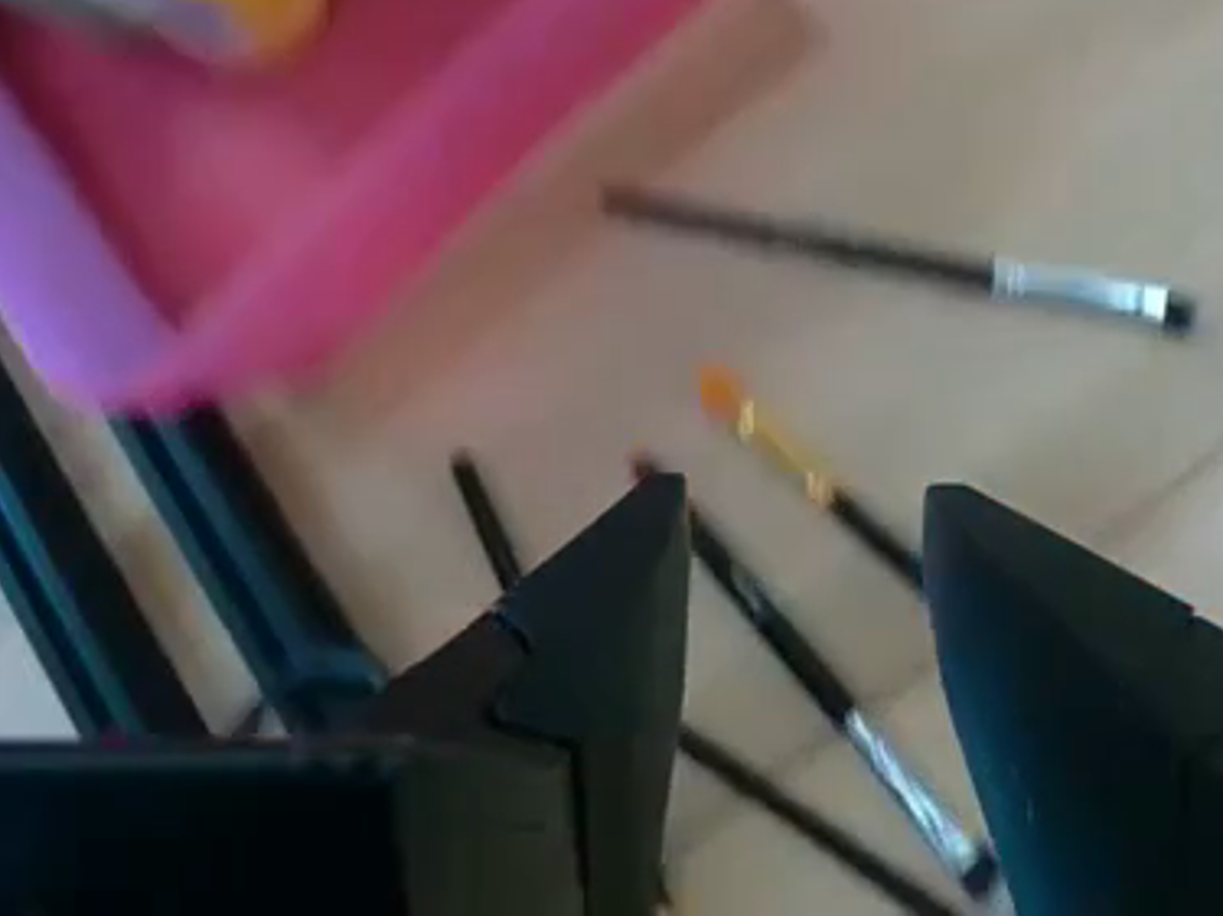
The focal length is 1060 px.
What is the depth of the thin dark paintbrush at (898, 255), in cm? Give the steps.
True size ≈ 15.2 cm
Edge pixels: (603, 196), (1195, 315)
Size in pixels = √((1195 − 603)² + (315 − 196)²) = 604 px
Depth = focal length × true size ÷ size in pixels = 1060 × 15.2 ÷ 604 = 26.7 cm
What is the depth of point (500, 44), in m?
0.231
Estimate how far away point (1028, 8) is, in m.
0.267
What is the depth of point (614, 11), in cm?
25.5
